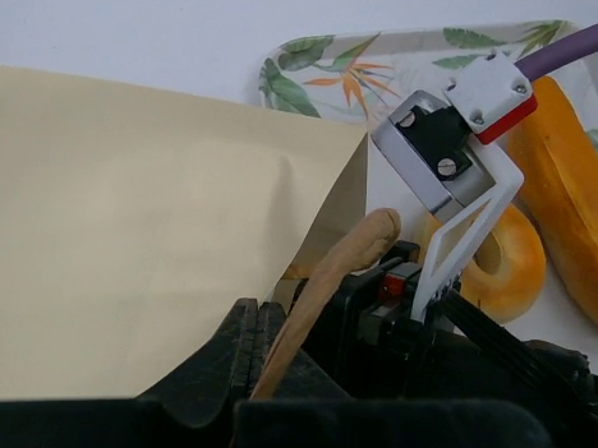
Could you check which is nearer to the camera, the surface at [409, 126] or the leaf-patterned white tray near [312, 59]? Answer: the surface at [409, 126]
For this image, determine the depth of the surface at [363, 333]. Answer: approx. 149 millimeters
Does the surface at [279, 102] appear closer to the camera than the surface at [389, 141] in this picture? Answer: nope
